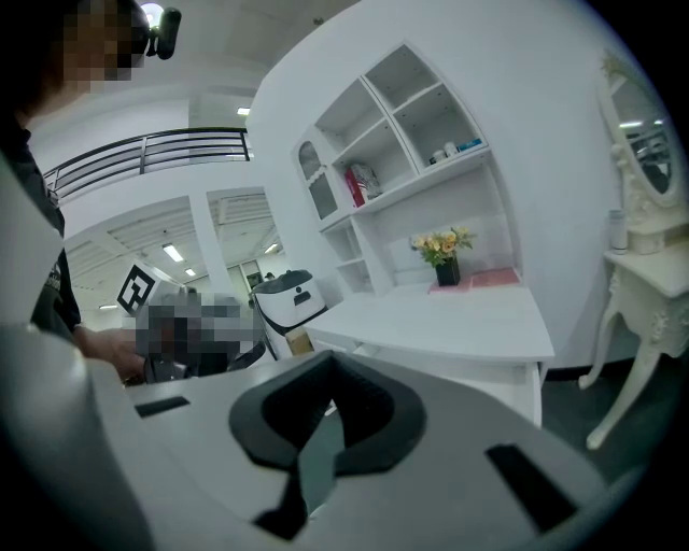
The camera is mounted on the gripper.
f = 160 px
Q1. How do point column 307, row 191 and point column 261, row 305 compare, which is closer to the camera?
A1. point column 307, row 191

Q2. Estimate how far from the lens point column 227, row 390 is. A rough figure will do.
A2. 2 inches

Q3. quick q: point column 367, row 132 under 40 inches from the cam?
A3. yes

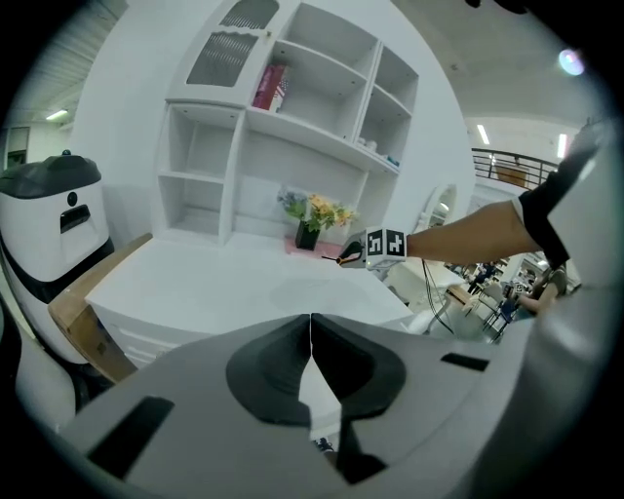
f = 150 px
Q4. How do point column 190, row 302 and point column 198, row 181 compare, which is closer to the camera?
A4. point column 190, row 302

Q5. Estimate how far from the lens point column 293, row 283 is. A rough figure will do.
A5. 19 inches

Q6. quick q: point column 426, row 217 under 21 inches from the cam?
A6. no

